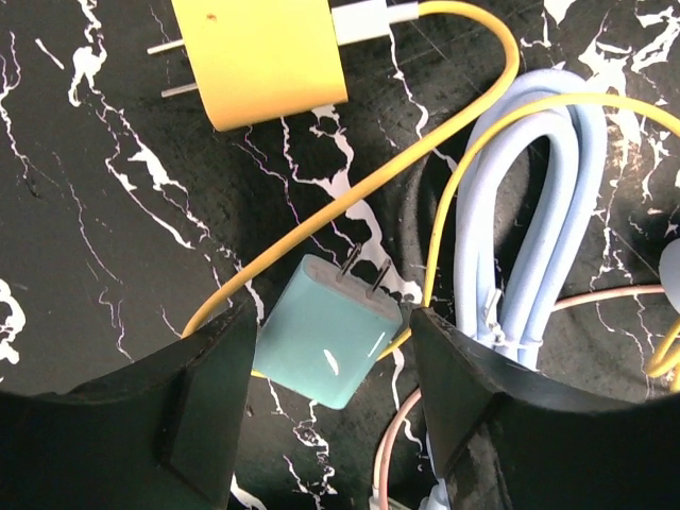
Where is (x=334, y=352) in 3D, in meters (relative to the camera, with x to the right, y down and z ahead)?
(-0.003, 0.032, 0.142)

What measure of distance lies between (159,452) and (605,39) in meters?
0.173

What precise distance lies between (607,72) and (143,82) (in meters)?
0.160

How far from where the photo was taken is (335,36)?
0.371 feet

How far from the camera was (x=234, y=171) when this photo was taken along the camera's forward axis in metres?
0.152

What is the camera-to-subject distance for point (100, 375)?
182 mm

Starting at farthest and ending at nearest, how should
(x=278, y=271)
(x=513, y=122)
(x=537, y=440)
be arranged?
(x=278, y=271), (x=513, y=122), (x=537, y=440)

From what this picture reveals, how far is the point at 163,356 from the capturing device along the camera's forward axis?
3.61 inches

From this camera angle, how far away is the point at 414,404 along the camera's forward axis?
186mm

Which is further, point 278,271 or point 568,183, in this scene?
point 278,271

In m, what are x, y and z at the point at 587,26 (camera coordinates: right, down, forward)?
(0.082, -0.077, 0.136)

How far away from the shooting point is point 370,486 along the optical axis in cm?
20.3

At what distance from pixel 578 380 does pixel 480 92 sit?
0.430 feet

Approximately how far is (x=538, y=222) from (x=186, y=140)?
129mm

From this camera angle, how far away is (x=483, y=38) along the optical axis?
5.42 inches

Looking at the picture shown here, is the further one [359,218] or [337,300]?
[359,218]

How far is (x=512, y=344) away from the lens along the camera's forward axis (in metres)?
0.144

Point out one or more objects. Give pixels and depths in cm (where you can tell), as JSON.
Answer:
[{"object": "yellow plug", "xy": [260, 58], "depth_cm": 11.4}, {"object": "pink cable", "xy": [389, 444]}, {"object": "teal plug", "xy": [324, 342], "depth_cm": 14.0}, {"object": "coiled light-blue cable", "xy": [553, 213]}]
